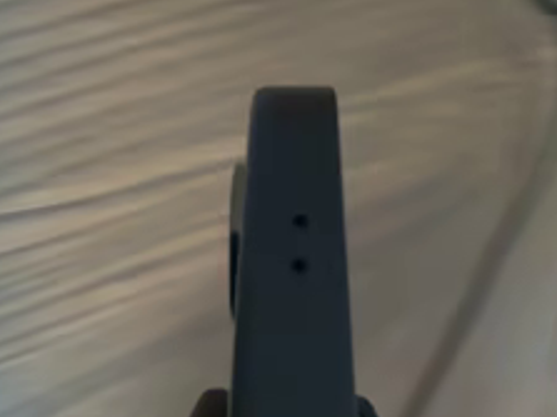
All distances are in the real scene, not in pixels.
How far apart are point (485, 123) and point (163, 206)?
0.204 m

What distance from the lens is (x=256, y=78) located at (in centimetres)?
27.2

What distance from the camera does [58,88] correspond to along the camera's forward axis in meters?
0.218

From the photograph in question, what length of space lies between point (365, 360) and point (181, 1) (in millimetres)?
236

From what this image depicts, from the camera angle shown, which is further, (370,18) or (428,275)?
(428,275)

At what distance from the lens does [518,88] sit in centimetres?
41.7

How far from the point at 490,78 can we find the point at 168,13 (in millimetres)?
206

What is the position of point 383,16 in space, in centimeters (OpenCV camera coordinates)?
(4.1, -7.4, 30.8)

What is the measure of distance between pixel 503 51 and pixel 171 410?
227 millimetres

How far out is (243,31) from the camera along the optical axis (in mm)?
258

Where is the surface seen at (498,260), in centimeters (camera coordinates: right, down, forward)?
(13.3, 3.1, 49.0)

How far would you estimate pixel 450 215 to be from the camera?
0.421 metres

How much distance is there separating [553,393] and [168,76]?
1.837 ft

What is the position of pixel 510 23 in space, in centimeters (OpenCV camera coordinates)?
(11.2, -8.9, 38.1)

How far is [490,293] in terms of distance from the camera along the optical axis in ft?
1.642

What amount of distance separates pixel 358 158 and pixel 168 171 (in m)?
0.102

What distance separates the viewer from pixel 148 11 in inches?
8.99

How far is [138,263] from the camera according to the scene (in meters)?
0.269

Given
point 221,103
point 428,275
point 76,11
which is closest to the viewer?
point 76,11

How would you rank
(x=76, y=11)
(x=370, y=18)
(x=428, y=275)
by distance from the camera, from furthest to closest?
(x=428, y=275)
(x=370, y=18)
(x=76, y=11)

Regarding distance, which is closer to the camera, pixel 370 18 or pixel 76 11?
pixel 76 11

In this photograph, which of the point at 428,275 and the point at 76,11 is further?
the point at 428,275

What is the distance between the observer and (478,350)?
526mm
